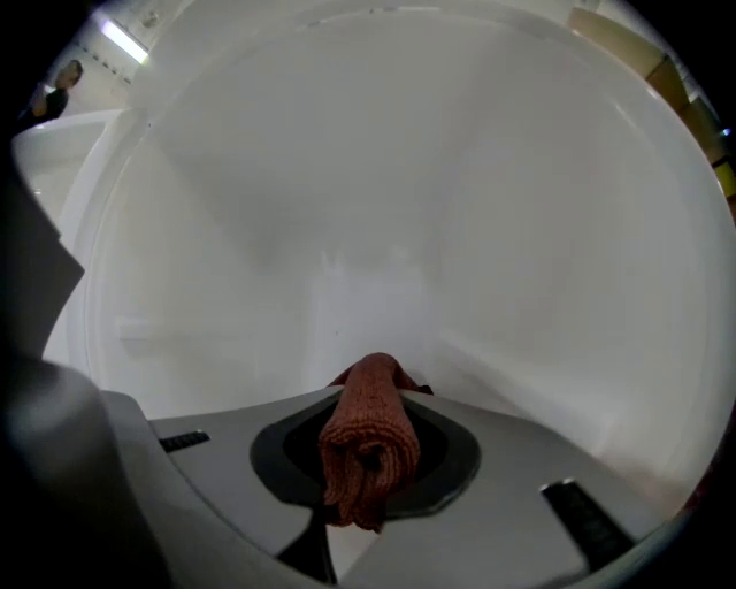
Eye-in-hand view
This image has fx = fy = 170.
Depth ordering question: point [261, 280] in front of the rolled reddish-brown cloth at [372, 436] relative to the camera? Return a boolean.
false
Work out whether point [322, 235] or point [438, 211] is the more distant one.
point [322, 235]
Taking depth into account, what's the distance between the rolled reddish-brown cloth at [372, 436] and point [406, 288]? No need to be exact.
roughly 127 mm
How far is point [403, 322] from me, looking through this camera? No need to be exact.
roughly 158 mm
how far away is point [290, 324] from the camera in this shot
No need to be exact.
roughly 174 mm
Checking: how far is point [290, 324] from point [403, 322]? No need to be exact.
roughly 116 mm
